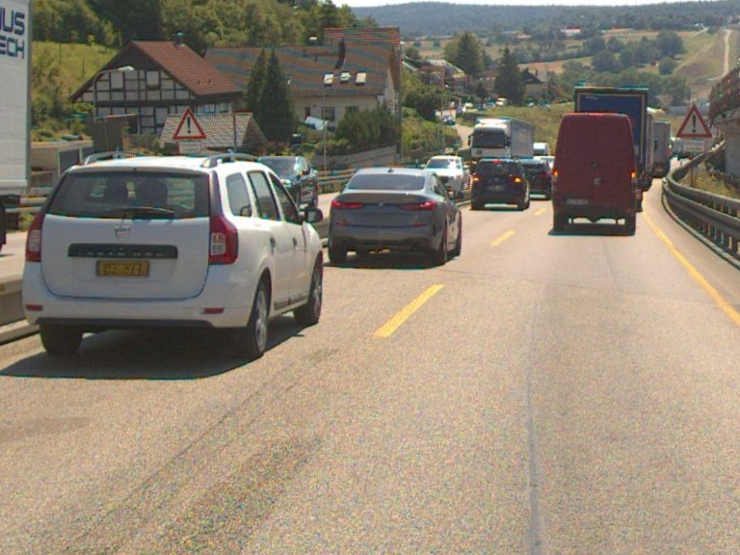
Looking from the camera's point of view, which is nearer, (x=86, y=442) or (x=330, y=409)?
(x=86, y=442)

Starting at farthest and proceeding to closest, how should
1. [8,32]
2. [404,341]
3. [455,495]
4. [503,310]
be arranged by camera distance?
[8,32] > [503,310] > [404,341] > [455,495]

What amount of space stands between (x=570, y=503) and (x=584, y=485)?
312mm

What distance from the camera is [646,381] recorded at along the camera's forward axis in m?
11.1

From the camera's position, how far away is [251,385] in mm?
10993

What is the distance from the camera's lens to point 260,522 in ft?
22.0

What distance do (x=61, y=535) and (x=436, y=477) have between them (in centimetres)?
195

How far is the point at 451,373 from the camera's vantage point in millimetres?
11631

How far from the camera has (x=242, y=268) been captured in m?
11.7

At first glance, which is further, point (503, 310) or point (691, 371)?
point (503, 310)

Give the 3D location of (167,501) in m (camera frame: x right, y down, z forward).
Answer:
(-0.91, 0.96, 7.30)

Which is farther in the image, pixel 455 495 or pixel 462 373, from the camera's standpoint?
pixel 462 373

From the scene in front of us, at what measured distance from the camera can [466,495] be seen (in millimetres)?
7348

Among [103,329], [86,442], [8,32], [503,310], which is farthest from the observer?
[8,32]

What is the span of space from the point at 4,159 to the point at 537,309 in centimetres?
1122

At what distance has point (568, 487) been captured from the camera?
7423 mm

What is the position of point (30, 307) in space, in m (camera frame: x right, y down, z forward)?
(-2.36, 0.19, 11.36)

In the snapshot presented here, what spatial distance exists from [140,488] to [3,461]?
3.73ft

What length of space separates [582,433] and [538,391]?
1827 mm

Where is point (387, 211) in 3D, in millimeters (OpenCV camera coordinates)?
(265, -915, 22897)

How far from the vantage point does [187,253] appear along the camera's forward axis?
11247 mm

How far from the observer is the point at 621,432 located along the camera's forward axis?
892 centimetres

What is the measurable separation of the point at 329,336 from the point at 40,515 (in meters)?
7.07
